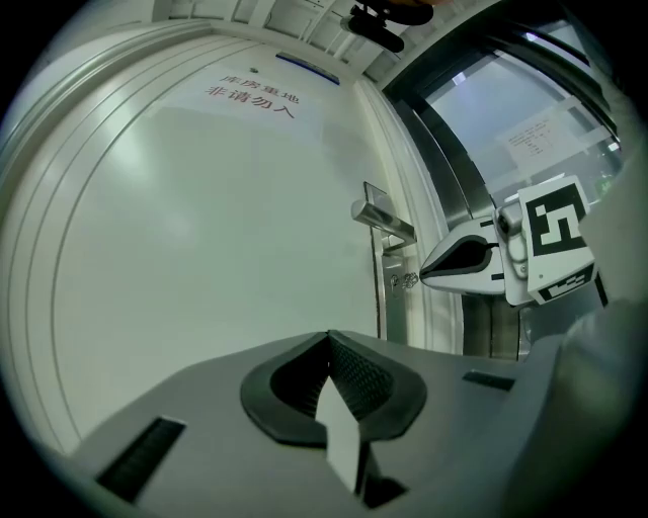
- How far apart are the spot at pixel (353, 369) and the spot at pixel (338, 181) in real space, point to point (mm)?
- 259 millimeters
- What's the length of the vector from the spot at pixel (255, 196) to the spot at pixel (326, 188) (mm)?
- 110 millimeters
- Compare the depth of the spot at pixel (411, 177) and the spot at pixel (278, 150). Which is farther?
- the spot at pixel (411, 177)
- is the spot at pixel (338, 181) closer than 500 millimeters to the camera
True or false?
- true
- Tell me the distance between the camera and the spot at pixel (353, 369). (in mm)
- 75 millimeters
